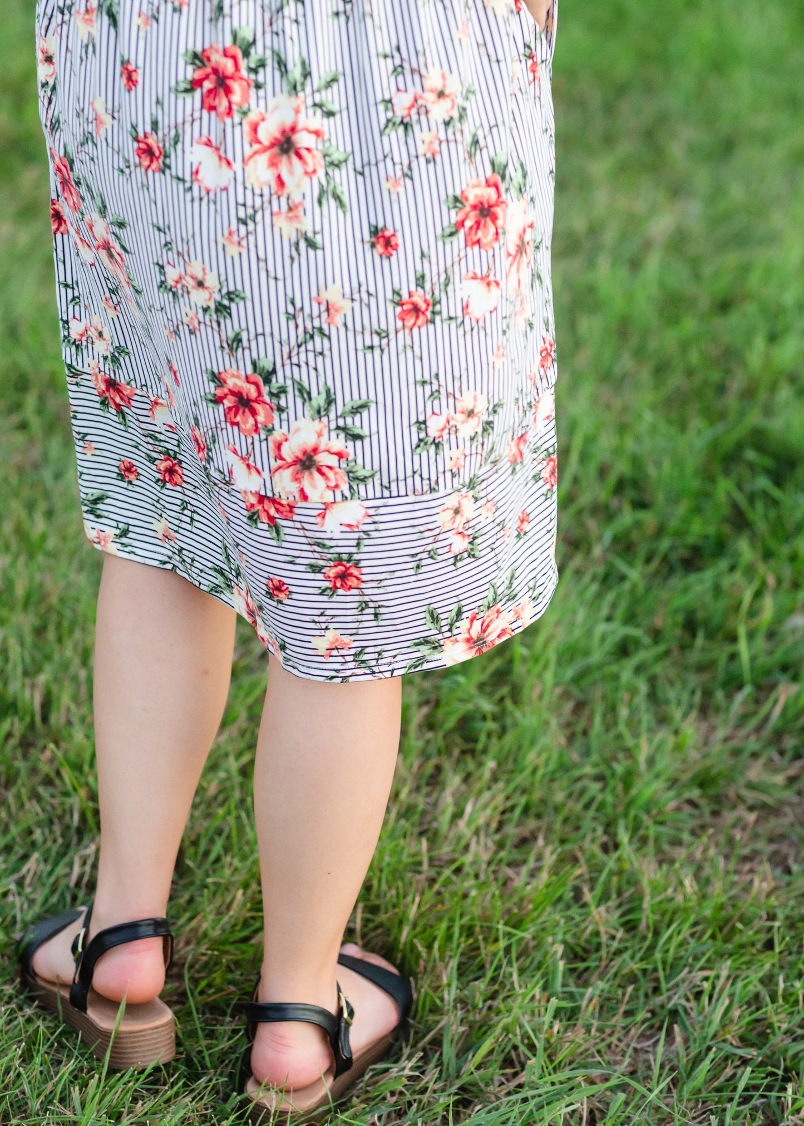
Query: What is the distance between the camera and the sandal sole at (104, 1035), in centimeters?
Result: 129.2 cm
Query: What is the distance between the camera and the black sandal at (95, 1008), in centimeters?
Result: 130.1 cm
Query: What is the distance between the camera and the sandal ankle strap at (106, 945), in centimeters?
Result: 128.1 cm
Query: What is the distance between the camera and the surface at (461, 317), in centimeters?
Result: 106.0 cm
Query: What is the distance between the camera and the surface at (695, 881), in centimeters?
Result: 152.5 cm
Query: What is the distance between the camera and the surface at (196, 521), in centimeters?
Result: 119.8 cm
